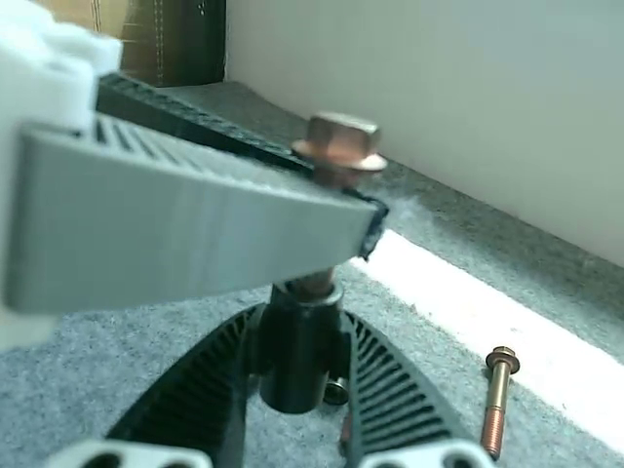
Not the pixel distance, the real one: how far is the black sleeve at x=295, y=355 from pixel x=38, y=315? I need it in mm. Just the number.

61

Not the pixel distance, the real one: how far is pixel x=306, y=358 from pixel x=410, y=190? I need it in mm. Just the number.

407

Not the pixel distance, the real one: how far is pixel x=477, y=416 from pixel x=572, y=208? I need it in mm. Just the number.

271

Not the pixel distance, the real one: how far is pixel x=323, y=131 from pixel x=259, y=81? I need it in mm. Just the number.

645

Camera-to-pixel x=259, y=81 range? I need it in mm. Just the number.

695

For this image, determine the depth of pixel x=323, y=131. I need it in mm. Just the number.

96

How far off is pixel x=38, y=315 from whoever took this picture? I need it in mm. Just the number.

57

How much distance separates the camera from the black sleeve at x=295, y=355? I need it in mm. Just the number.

107

